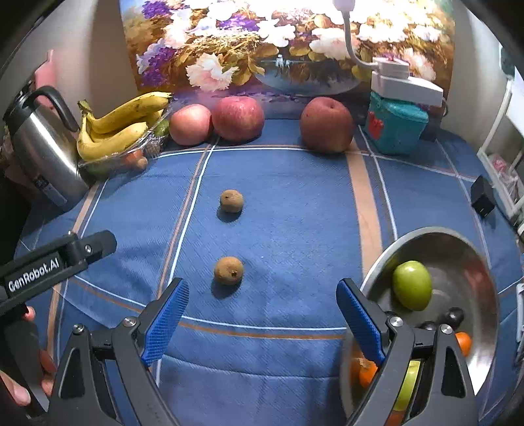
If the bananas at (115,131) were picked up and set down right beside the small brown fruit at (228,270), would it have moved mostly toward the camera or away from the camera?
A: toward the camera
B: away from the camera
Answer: A: toward the camera
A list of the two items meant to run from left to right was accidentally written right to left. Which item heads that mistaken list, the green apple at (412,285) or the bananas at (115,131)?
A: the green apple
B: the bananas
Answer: A: the green apple
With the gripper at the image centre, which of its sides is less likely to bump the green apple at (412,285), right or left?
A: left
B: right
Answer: A: left
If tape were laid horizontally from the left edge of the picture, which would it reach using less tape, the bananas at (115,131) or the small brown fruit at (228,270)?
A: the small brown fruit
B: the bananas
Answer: B: the bananas
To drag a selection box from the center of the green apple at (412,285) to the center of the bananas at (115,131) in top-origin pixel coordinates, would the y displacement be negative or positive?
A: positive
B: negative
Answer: B: negative
